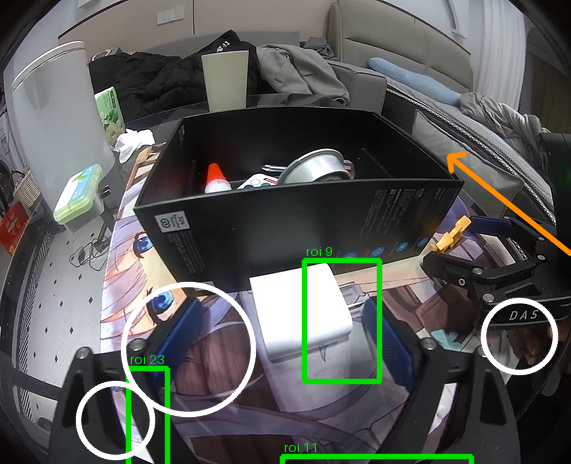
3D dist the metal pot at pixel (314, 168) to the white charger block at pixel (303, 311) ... 8.6 cm
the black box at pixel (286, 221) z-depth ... 9.2 cm
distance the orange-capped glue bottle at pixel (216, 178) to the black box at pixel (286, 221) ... 9.3 cm
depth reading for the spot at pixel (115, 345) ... 9.5 cm
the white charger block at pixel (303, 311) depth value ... 9.5 cm
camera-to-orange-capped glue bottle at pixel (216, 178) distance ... 15.8 cm
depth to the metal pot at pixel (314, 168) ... 13.3 cm
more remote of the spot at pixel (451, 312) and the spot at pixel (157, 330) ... the spot at pixel (451, 312)
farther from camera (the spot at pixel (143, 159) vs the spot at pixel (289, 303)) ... the spot at pixel (143, 159)
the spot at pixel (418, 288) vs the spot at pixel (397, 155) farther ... the spot at pixel (397, 155)
